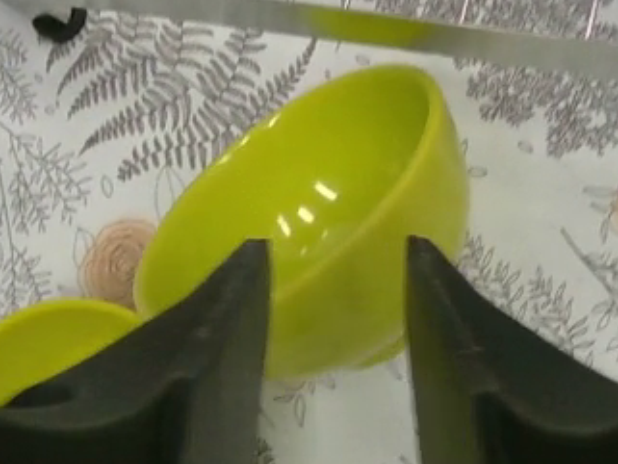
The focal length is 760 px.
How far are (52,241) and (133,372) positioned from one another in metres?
0.252

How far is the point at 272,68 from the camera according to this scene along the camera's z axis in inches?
11.77

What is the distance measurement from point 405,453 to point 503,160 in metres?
0.108

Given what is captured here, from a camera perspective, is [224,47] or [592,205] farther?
[224,47]

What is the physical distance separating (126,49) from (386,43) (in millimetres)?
140

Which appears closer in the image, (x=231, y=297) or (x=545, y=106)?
(x=231, y=297)

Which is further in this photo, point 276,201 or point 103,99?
point 103,99

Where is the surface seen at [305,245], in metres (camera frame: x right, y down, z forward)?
(-0.001, 0.004, 0.251)

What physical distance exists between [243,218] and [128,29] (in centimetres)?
12.2

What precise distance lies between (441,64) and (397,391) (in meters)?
0.120

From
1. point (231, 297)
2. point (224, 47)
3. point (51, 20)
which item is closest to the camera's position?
point (231, 297)

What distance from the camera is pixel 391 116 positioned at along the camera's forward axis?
0.766ft

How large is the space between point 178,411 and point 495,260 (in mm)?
206

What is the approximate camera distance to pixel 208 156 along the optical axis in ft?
0.993

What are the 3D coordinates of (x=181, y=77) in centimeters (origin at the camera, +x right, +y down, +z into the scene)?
(-5.2, -6.4, 31.1)

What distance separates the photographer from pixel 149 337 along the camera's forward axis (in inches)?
3.80

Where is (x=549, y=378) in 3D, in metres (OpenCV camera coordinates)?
(0.026, 0.015, 0.081)

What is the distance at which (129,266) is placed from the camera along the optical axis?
308 millimetres

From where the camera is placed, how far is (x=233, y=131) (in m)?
0.301

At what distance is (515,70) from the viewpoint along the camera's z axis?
26.9cm

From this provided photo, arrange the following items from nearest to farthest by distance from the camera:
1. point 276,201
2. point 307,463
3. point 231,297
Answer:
point 231,297 → point 276,201 → point 307,463

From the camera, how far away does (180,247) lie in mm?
245

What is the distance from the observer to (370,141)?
0.241 meters
